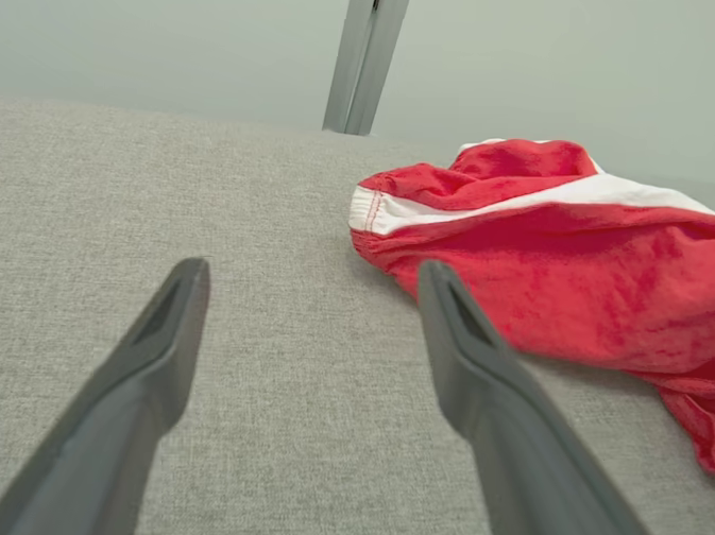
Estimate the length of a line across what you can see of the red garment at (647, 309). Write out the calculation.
Real span ≈ 8.7 cm
Opposite edges: (612, 367), (708, 210)
Span in the image = √((708 - 612)² + (367 - 210)²) = 184 px
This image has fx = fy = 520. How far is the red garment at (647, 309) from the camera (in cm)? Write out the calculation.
Distance = focal length × real span / span in the image = 520 × 8.7 / 184 = 24.6 cm
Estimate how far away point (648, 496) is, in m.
0.212
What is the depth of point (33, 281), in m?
0.240
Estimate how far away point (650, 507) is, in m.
0.208
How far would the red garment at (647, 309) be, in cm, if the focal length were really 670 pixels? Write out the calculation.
Distance = focal length × real span / span in the image = 670 × 8.7 / 184 = 31.7 cm
